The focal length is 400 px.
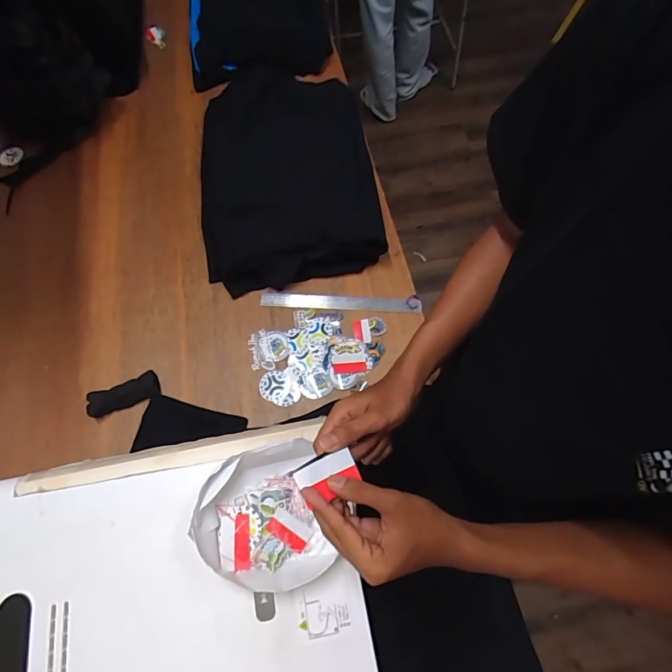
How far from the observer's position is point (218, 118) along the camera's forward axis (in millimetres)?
1060

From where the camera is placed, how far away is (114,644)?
0.479m

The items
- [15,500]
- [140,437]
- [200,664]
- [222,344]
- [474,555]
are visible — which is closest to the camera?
[474,555]

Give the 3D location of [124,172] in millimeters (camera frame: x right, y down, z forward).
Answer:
(-506, -391, 953)

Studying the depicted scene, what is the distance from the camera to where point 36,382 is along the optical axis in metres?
0.771

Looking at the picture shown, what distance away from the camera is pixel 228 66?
1.042m

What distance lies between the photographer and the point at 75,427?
0.736 m

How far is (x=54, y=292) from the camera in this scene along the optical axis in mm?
823

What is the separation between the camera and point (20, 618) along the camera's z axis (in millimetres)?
485

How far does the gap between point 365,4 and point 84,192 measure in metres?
1.478

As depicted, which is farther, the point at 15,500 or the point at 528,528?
the point at 15,500

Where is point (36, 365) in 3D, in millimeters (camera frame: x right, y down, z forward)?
(-589, 58, 783)

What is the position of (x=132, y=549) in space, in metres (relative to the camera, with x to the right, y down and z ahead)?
(-0.263, 0.276, 0.514)

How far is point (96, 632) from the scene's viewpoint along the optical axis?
1.580ft

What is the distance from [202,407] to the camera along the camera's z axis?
74.8 cm

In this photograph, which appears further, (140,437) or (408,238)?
(408,238)

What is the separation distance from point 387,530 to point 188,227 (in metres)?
0.769

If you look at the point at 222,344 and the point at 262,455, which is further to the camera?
the point at 222,344

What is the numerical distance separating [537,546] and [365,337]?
48.3 cm

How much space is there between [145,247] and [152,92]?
0.465 m

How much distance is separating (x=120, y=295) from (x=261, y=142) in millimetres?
654

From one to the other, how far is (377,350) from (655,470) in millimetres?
528

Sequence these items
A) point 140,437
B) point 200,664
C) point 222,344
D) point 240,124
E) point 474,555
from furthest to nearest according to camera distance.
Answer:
point 240,124
point 222,344
point 140,437
point 200,664
point 474,555
